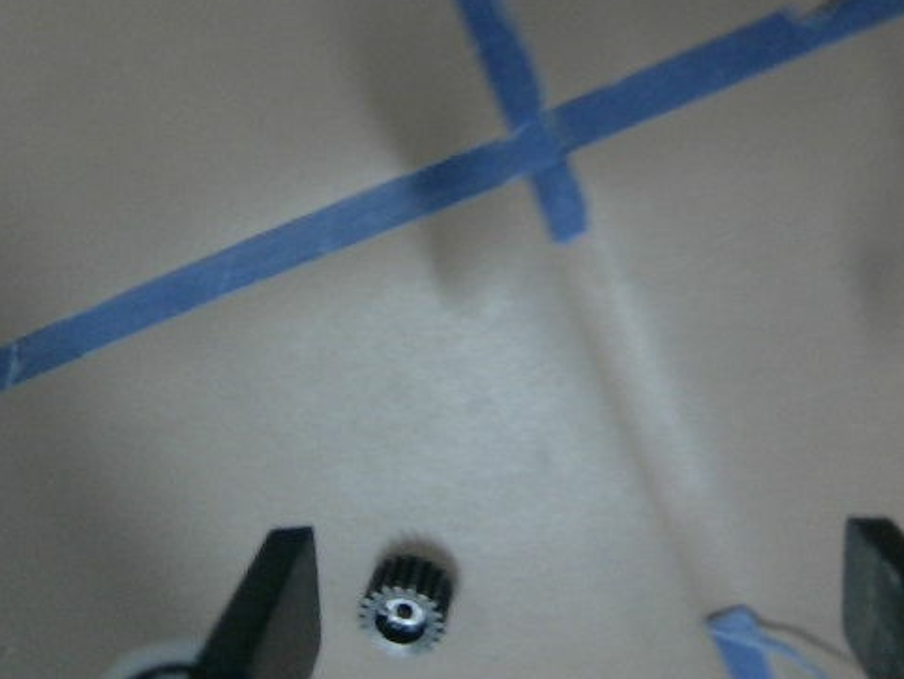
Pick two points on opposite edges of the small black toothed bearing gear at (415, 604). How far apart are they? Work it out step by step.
Real span ≈ 2.3 cm
Opposite edges: (361, 604), (449, 604)
Apparent span = 449 - 361 = 88 px
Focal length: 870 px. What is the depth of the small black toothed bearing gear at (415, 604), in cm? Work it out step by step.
Depth = focal length × real span / apparent span = 870 × 2.3 / 88 = 22.7 cm
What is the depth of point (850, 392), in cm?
19.3
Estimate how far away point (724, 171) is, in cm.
18.2
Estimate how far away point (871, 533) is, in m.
0.137
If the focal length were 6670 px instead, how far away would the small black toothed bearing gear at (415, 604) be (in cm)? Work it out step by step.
Depth = focal length × real span / apparent span = 6670 × 2.3 / 88 = 174.3 cm
